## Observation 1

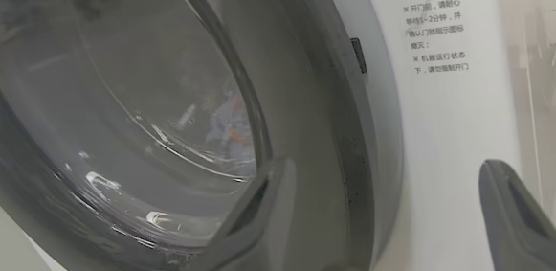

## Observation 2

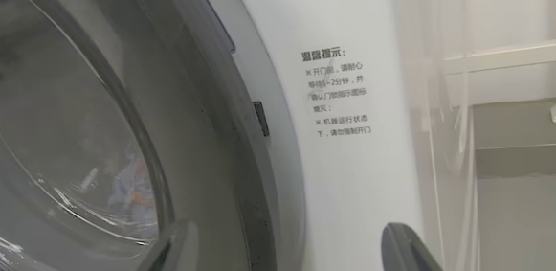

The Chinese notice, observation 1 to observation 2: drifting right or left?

left

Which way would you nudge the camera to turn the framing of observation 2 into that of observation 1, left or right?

left

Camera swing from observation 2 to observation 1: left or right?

left

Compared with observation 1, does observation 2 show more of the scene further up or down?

up

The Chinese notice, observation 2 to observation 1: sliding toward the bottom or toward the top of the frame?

toward the top

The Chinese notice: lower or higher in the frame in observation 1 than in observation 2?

higher

